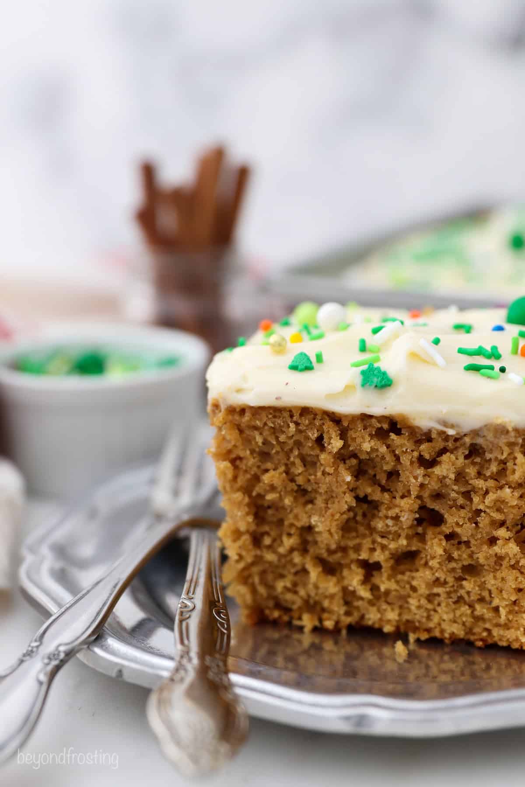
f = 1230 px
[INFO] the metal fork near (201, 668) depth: 307 mm
